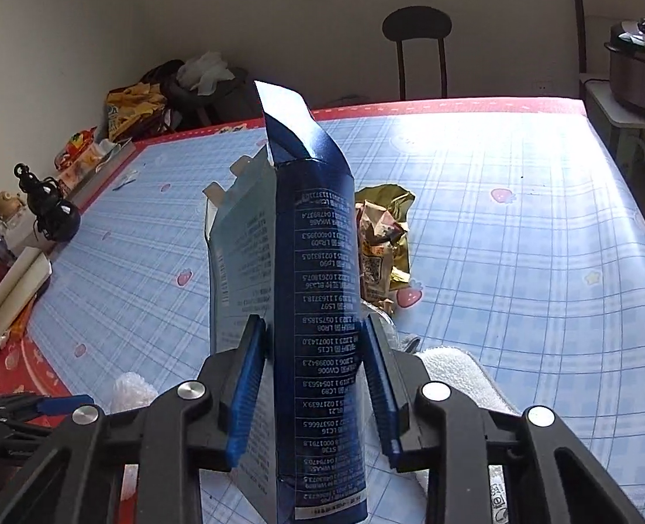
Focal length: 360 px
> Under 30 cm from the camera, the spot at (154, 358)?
No.
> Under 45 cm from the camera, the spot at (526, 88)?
No.
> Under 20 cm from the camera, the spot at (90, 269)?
No.
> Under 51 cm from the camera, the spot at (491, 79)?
No.
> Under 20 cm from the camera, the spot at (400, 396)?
Yes.
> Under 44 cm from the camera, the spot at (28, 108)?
No.
